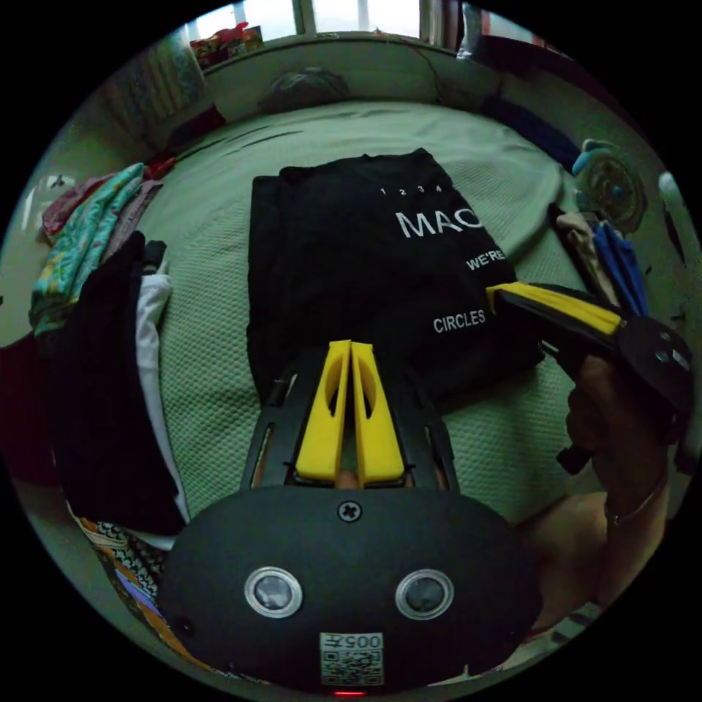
Range to the green bed cover @ <219, 380>? Tell me briefly. If something is missing from the image, reply "missing". -> Looks like 17.5 centimeters.
Tell me the distance from the viewpoint to the point at <248, 307>. Tell me briefly. -> It's roughly 19.2 centimeters from the lens.
For this image, determine the depth of the point at <300, 251>. Tell me briefly. -> Estimated at 19.0 centimeters.
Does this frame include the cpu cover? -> No
